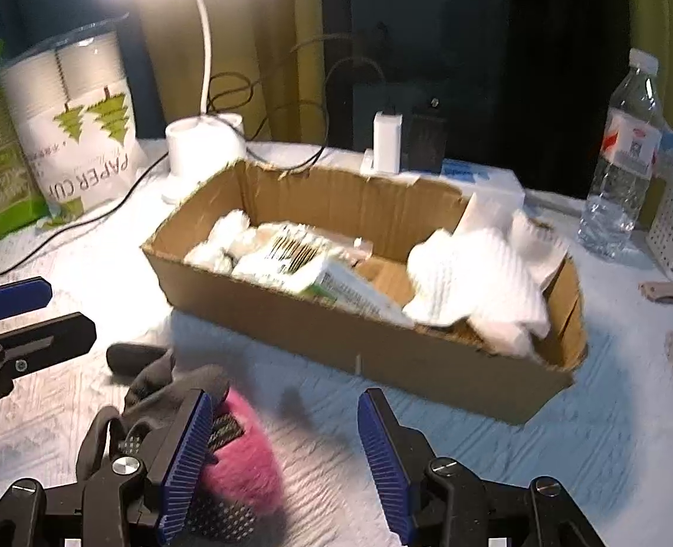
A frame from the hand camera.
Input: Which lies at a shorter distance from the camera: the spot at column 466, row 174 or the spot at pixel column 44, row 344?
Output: The nearer one is the spot at pixel column 44, row 344.
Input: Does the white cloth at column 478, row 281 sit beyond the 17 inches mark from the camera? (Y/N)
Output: N.
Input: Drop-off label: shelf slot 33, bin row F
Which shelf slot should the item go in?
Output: Shelf slot 33
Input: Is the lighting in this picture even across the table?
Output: No, the left side is brightly lit while the right side is dimmer and bluish.
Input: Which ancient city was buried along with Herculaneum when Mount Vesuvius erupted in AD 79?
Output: Pompeii was buried in that eruption.
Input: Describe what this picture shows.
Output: Robot grippers reach over a table holding an open cardboard box of white cloth and packets, a grey and pink fabric item, a water bottle and a bag of paper cups.
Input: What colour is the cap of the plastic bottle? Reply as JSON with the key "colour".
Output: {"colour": "white"}
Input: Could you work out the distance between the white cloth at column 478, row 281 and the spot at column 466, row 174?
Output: Around 9.2 inches, point to point.
